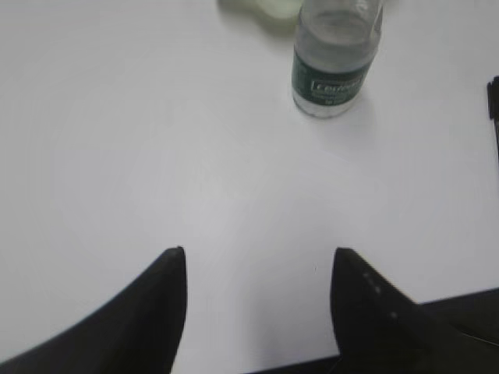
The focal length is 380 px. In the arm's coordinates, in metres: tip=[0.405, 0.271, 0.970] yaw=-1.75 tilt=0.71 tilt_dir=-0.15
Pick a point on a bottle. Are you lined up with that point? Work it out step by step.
Bottle: pixel (338, 31)
Spot straight below the gripper: (258, 295)
Offset right in the image: about 0.053 m
Offset up in the image: about 0.161 m
Image right, in the arm's axes = (cos(yaw), sin(yaw)) = (cos(-1.75), sin(-1.75)) = (-0.178, -0.984)
Image up, in the arm's axes = (-sin(yaw), cos(yaw)) = (0.984, -0.178)
Move = offset right * image right + offset up * image up = 0.053 * (-0.178, -0.984) + 0.161 * (0.984, -0.178) = (0.149, -0.081) m
Target = tip + move = (0.405, 0.271) + (0.149, -0.081) = (0.554, 0.190) m
Distance to move = sqrt(0.149^2 + (-0.081)^2) = 0.170 m
Lined up (within 0.02 m)? 0.170 >= 0.02, so no
